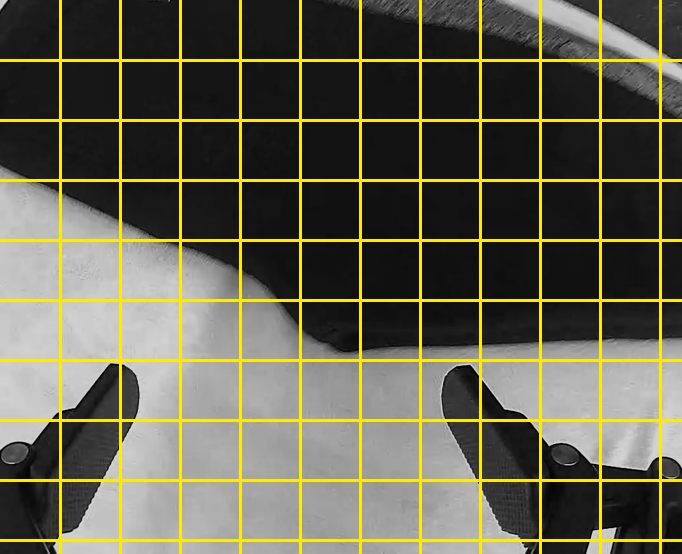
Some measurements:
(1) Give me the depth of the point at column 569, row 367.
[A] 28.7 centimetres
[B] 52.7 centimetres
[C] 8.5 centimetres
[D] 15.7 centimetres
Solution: D
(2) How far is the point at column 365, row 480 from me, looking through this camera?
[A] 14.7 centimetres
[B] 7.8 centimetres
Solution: A
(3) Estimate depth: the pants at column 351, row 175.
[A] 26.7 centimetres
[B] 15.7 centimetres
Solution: B
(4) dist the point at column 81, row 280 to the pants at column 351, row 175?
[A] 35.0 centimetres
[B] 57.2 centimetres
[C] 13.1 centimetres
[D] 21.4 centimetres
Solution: C
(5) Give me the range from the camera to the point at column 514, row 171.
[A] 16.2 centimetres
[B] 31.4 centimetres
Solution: A
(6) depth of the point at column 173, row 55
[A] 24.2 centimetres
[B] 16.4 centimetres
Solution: B
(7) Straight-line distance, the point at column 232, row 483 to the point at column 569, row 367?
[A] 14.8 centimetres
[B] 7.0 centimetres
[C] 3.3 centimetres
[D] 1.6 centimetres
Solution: A
